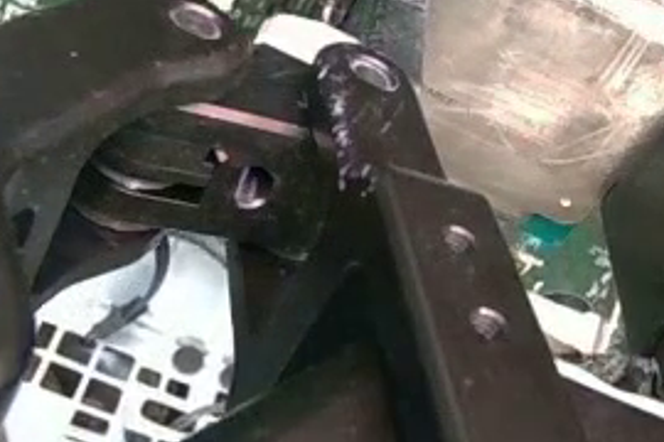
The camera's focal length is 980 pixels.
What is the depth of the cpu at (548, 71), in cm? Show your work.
True span: about 3.9 cm
Edges: (427, 2), (649, 129)
Span in pixels = sqrt((649 - 427)^2 + (129 - 2)^2) = 256 px
Distance = focal length * true span / span in pixels = 980 * 3.9 / 256 = 14.9 cm
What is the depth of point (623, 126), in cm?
14.9
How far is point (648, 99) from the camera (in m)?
0.146
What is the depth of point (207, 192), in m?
0.104
